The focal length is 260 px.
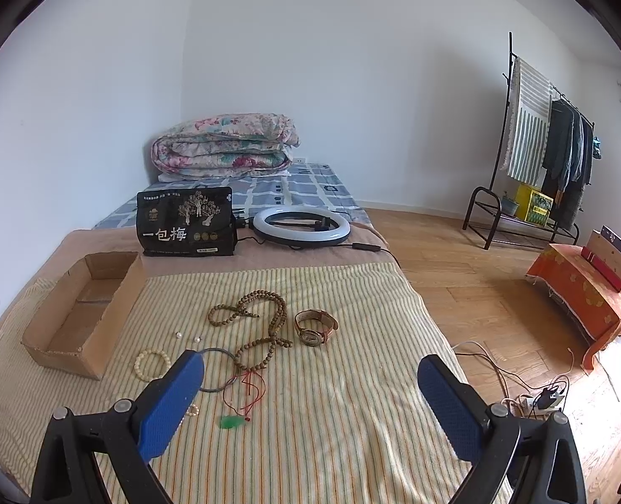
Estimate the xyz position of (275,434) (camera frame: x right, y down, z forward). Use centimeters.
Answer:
(-3.9, 20.0, 23.1)

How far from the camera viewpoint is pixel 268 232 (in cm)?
59.6

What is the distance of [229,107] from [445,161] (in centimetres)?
161.0

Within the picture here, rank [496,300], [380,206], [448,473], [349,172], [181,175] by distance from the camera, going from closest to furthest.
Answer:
[448,473] → [496,300] → [181,175] → [349,172] → [380,206]

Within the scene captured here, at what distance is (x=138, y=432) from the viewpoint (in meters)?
0.049

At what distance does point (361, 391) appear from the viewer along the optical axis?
289 millimetres

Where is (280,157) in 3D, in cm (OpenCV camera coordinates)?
(-14.8, -47.4, 122.4)

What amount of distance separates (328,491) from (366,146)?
1.845m

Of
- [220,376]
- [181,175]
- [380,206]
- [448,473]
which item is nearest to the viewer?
[448,473]

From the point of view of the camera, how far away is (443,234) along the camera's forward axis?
1.645m

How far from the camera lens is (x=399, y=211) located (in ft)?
6.359

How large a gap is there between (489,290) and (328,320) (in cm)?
114.6

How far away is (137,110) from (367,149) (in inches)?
57.19

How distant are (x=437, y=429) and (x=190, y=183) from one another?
1296 mm

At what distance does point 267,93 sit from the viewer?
1452 mm

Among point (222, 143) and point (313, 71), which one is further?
point (313, 71)

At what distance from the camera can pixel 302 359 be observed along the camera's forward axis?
330mm

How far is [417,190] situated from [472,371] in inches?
59.27

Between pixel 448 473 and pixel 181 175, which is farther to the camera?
pixel 181 175

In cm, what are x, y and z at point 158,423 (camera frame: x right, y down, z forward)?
(-4.9, 5.4, 5.9)

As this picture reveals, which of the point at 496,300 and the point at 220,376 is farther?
the point at 496,300

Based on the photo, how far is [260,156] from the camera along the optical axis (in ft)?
3.982

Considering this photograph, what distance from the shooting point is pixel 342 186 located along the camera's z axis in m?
1.191
